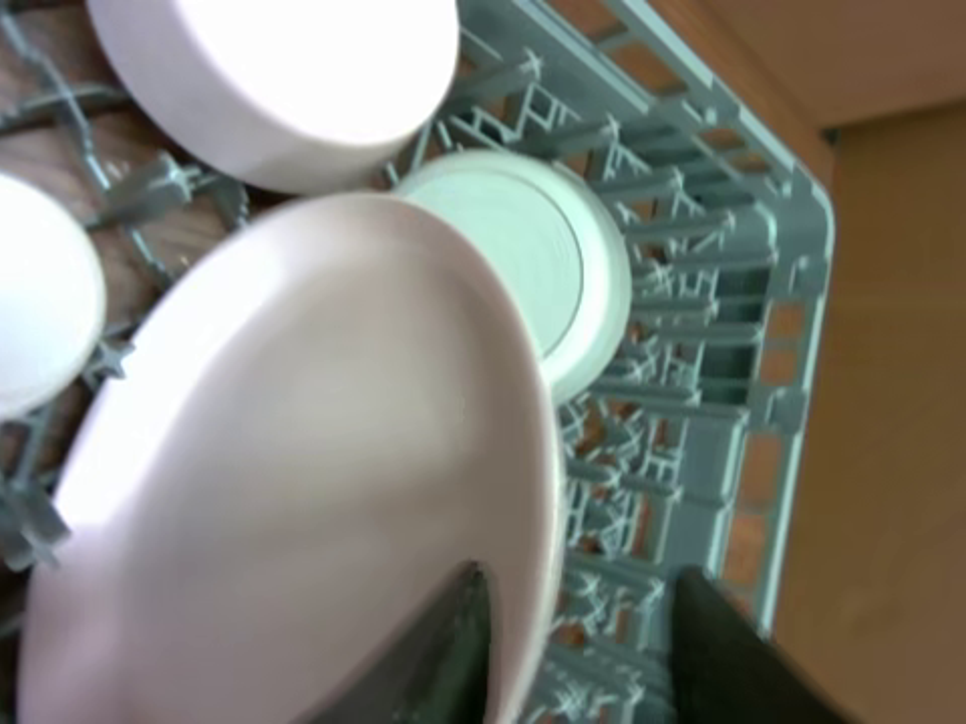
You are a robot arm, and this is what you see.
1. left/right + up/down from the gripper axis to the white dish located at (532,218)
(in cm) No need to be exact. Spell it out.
left: two centimetres / up: two centimetres
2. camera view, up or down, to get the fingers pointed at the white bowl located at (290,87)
up
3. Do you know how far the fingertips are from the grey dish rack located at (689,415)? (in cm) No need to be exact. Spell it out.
thirty-five centimetres
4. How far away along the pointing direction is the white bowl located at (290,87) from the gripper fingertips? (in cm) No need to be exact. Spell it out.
fourteen centimetres
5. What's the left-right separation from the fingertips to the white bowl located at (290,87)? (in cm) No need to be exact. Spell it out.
left: nine centimetres
